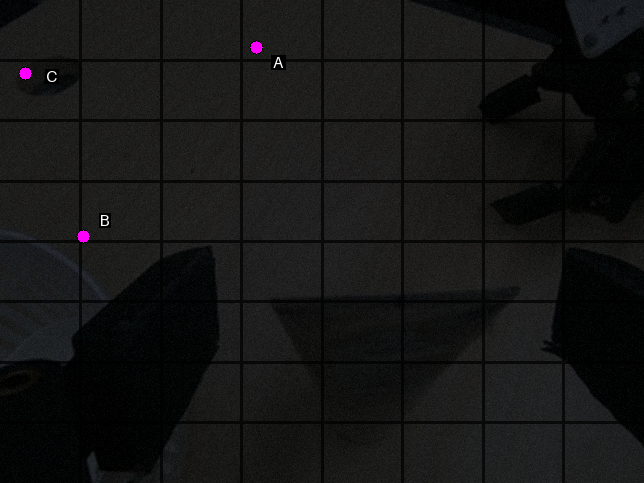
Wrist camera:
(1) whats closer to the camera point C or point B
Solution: point B
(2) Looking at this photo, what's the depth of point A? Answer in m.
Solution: 0.387
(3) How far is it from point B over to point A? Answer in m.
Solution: 0.218
